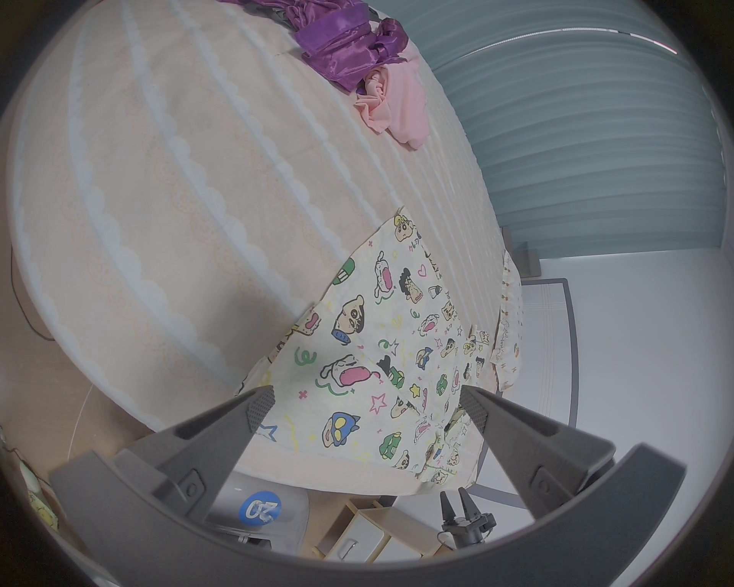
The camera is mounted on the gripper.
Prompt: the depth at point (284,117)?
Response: Maybe 16.1cm.

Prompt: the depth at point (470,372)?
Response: Maybe 49.0cm.

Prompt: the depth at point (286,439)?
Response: Maybe 13.6cm.

